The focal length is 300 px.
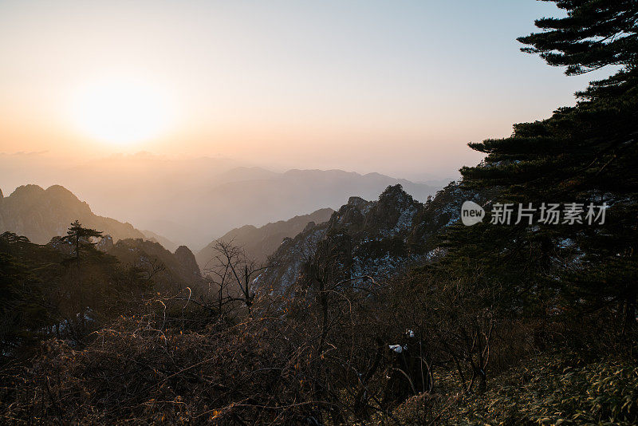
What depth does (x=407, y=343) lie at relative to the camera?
9.60 meters

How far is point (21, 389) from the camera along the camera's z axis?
5.12 meters

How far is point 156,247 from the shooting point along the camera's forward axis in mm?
75375

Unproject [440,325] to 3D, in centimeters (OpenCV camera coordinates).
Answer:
(436, 402, 1075)

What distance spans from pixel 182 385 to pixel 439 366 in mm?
12289

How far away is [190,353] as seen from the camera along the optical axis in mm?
5359

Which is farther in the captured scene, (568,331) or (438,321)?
(438,321)

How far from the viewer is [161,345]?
203 inches

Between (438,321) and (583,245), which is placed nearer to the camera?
(583,245)

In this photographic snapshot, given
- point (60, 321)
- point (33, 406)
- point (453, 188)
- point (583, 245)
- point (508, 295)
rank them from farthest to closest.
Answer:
point (453, 188), point (60, 321), point (508, 295), point (583, 245), point (33, 406)

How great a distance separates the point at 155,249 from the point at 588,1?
82714 millimetres

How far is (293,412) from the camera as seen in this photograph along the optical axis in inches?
186

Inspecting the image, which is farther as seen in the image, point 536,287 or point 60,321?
point 60,321

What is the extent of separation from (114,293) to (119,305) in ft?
8.03

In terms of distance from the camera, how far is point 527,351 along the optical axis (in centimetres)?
1111

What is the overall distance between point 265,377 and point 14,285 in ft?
66.9

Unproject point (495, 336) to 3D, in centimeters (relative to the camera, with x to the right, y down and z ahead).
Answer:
(783, 546, 1328)

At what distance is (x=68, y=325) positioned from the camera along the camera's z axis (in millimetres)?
20281

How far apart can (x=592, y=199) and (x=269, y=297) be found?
10298mm

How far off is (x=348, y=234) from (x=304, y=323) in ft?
179

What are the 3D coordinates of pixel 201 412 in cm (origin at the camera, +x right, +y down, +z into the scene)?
(-176, 297, 447)

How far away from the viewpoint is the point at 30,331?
53.1 feet

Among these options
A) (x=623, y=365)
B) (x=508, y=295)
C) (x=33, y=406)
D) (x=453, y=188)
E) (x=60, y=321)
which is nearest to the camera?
(x=33, y=406)
